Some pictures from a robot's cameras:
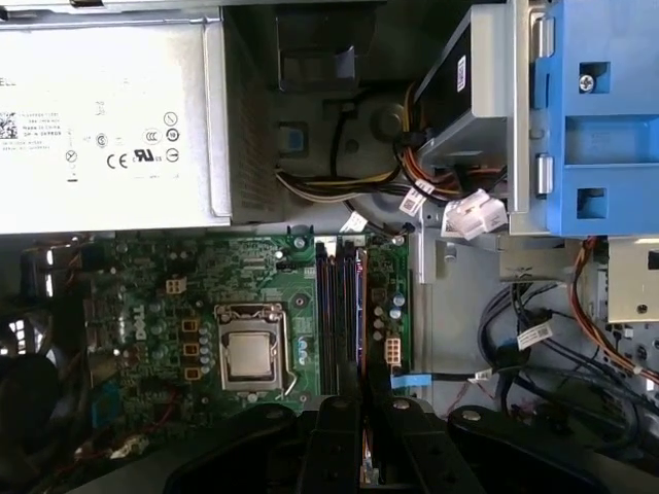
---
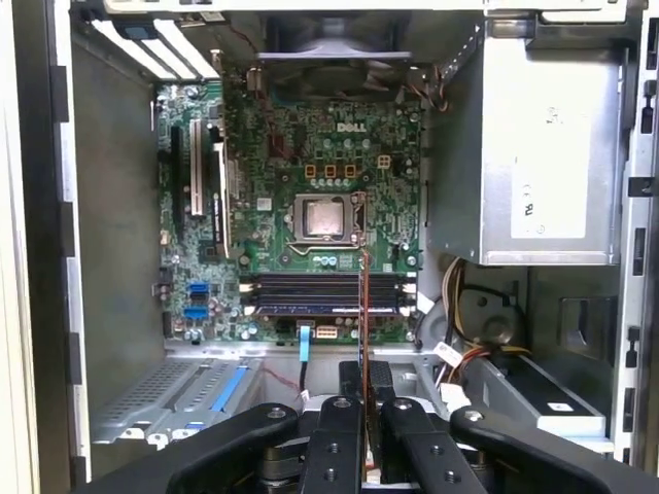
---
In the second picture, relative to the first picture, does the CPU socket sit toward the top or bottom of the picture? Top
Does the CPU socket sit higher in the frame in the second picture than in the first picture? Yes
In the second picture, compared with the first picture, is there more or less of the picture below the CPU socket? More
